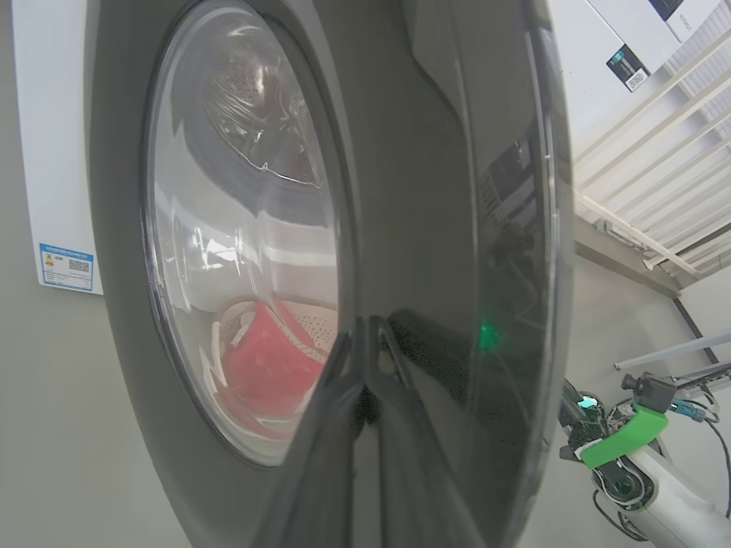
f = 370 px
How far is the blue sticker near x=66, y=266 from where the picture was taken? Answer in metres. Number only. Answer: 0.510
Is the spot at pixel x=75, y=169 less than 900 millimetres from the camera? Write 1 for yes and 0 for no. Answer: 1
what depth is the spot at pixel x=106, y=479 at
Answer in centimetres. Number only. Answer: 52.9
